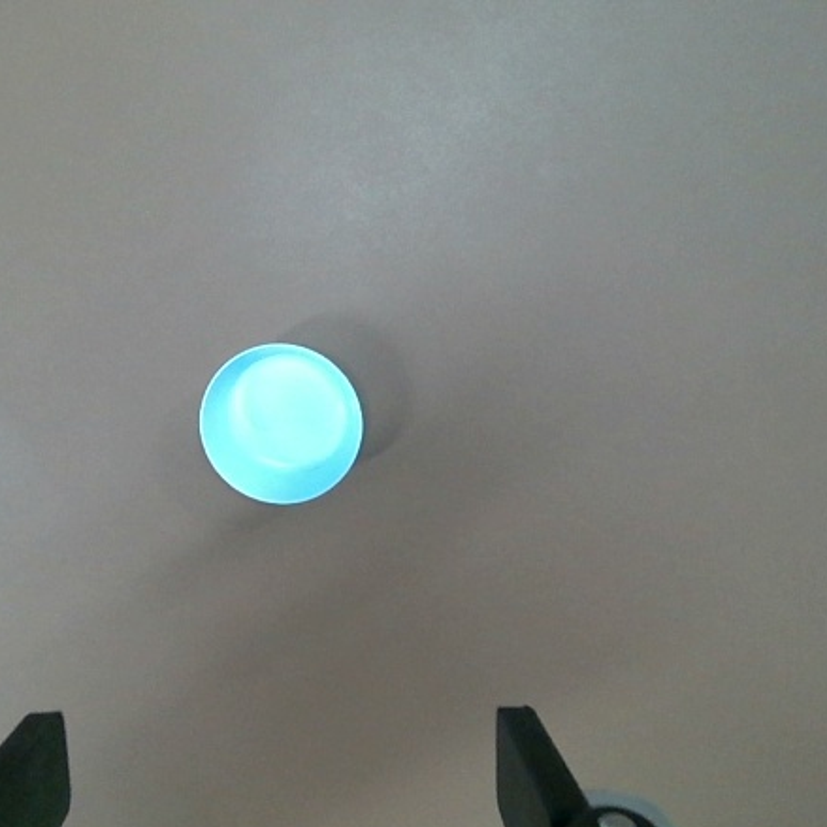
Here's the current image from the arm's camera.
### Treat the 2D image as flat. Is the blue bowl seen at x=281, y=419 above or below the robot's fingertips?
above

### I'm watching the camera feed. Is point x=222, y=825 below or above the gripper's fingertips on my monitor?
below

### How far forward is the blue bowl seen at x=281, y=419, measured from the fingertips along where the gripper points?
~41.9 centimetres

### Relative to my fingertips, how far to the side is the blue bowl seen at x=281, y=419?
left by 2.4 centimetres

